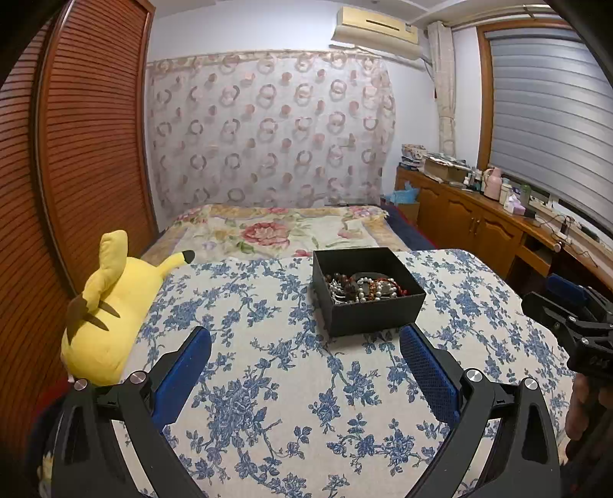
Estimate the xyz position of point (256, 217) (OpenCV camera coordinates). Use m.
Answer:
(-0.300, -0.259, 1.387)

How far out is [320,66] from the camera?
5.191 ft

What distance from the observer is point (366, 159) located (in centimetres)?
208.0

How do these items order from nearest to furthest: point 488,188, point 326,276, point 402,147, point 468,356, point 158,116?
point 468,356 < point 326,276 < point 488,188 < point 158,116 < point 402,147

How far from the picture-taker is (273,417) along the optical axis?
19.4cm

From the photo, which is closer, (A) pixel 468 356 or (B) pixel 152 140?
(A) pixel 468 356

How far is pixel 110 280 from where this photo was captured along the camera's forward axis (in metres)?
0.427

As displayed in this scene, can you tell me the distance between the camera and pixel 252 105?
1.691 metres

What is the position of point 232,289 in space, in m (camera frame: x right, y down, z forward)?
(-0.119, 0.047, 0.366)

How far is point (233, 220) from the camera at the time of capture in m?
1.338

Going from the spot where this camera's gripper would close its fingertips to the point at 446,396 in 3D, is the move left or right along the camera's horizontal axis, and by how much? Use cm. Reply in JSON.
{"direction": "right", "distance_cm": 4.9}

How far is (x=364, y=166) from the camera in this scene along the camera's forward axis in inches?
83.10

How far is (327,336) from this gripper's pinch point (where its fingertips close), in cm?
17.4

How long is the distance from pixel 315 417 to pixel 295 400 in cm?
2.9

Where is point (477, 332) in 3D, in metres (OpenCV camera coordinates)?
(0.261, 0.110, 0.279)

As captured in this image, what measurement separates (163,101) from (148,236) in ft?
4.642

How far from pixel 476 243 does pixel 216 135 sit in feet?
7.317

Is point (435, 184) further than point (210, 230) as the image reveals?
Yes

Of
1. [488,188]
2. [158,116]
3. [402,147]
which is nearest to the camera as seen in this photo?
[488,188]

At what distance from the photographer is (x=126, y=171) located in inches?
32.11

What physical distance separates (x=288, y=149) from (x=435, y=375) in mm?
2162

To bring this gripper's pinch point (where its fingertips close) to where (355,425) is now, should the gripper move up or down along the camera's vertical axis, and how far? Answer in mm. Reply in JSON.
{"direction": "down", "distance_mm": 126}

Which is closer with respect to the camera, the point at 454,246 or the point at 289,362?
the point at 289,362

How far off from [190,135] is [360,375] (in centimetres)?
221.0

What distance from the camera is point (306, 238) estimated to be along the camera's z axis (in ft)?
3.897

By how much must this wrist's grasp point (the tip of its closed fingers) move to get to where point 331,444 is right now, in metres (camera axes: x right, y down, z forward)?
(0.024, 0.137, 0.039)

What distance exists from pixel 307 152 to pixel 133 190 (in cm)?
152.9
